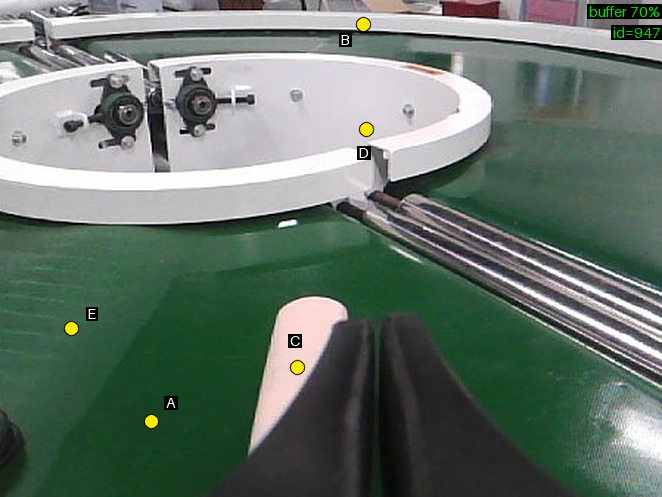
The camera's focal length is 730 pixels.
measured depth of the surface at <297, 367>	338 mm
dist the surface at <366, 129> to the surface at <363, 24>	643 mm
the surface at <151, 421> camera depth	401 mm
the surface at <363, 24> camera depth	1638 mm
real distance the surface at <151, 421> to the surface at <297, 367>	108 mm
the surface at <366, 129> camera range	1089 mm
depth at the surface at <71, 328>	486 mm
